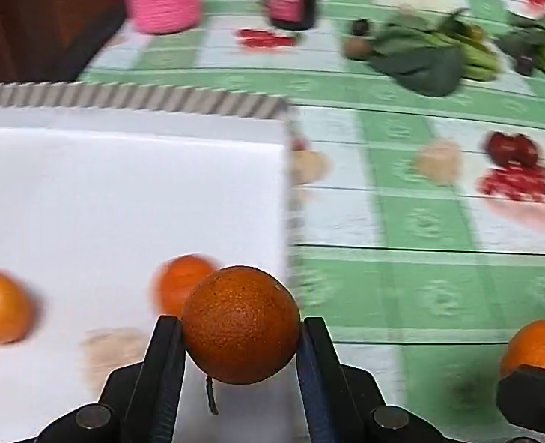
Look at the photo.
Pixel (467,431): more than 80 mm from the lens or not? yep
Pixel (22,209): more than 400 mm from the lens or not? nope
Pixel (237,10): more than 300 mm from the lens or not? yep
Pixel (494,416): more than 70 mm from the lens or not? yep
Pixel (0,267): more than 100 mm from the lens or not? yep
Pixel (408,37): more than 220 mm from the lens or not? yep
